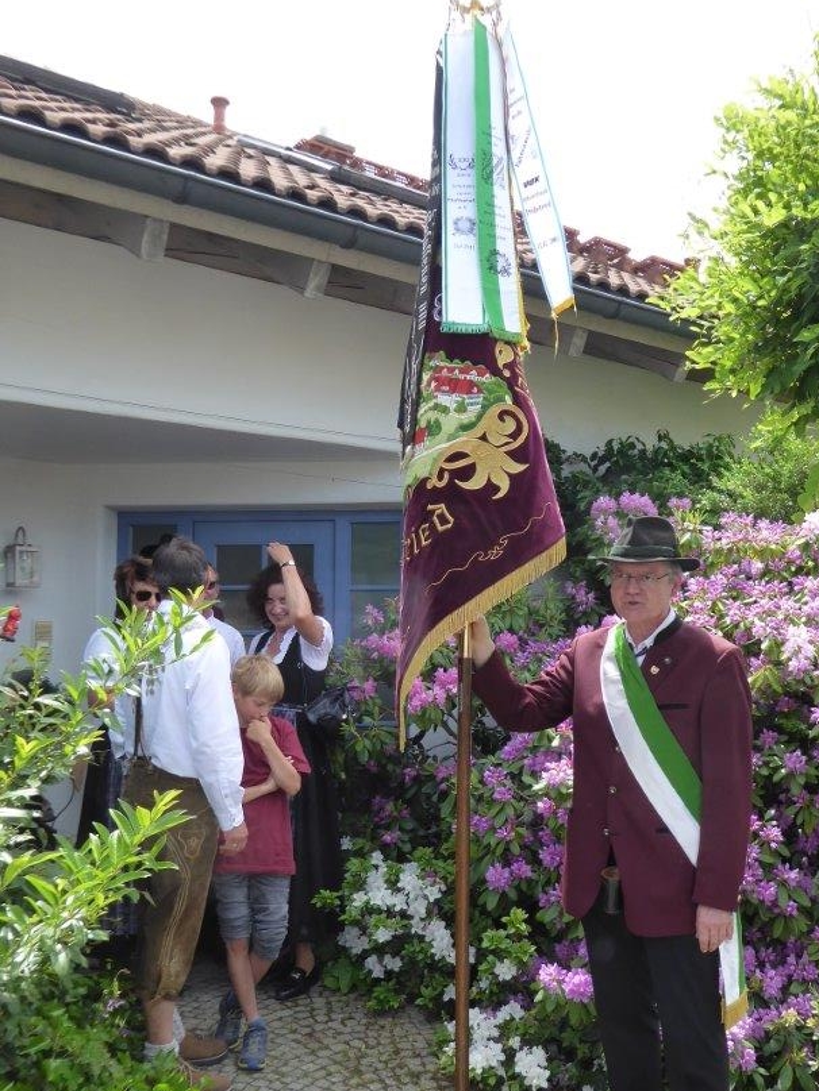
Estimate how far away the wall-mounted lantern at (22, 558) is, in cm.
598.8
